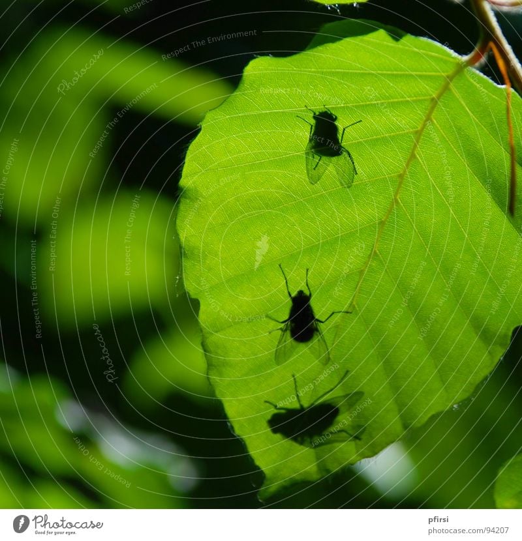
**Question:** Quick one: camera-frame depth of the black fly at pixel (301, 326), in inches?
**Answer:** 3.6

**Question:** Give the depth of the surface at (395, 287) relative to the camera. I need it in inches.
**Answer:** 3.6

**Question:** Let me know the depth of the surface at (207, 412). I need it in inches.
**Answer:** 3.8

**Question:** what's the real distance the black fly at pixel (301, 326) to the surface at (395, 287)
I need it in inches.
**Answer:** 0.5

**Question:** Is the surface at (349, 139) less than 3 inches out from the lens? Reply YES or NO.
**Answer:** NO

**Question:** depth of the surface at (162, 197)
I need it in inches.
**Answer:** 3.7

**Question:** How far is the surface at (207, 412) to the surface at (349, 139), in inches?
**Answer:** 1.5

